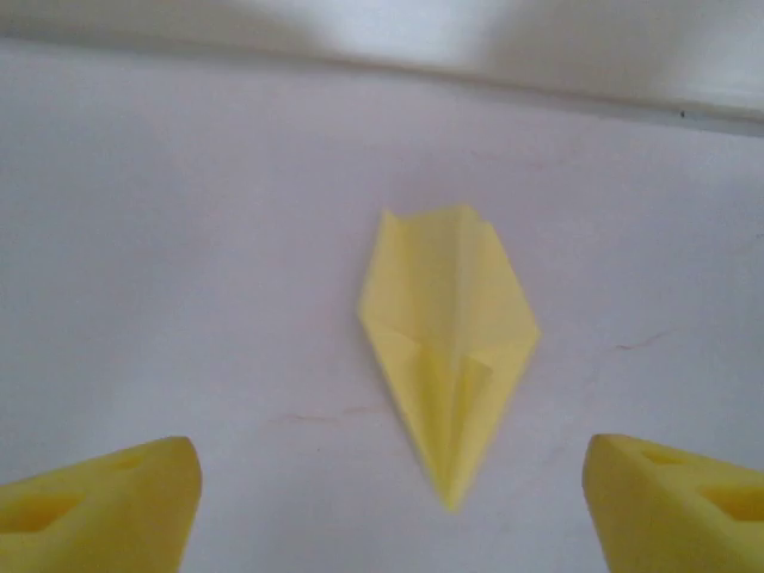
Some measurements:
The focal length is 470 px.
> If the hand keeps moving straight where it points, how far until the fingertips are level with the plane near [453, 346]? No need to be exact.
roughly 20 cm
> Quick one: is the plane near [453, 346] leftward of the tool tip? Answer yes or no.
no
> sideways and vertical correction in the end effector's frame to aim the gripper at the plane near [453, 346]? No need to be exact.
4 cm right and 10 cm down
